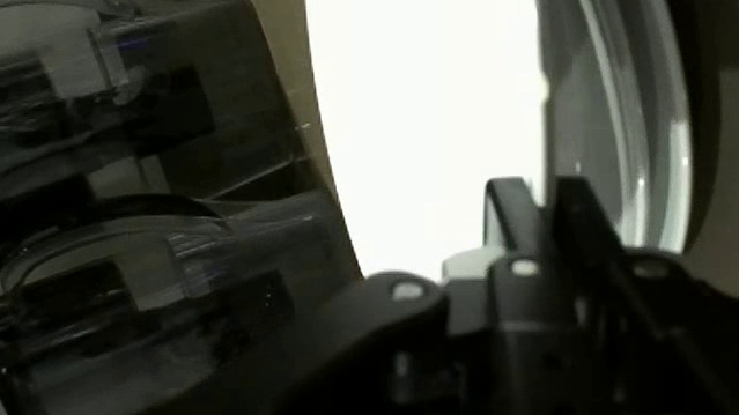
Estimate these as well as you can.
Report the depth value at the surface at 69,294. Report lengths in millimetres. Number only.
586

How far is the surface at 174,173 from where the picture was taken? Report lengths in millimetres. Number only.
684

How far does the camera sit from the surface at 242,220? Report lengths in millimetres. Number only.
613

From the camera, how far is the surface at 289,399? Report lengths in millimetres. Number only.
99

